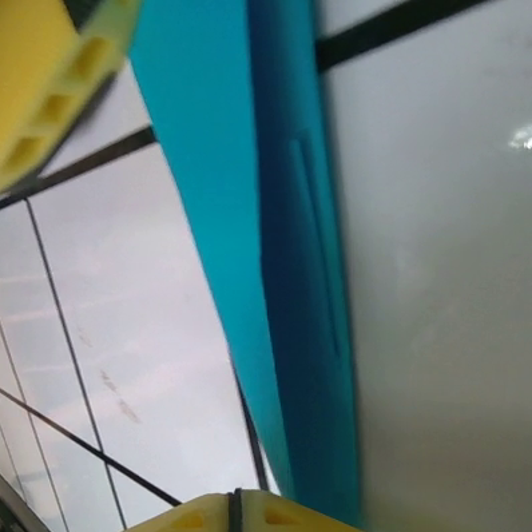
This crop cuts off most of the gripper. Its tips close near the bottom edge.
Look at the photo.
The teal strip seen at (290, 268) sits five centimetres from the gripper's fingertips.
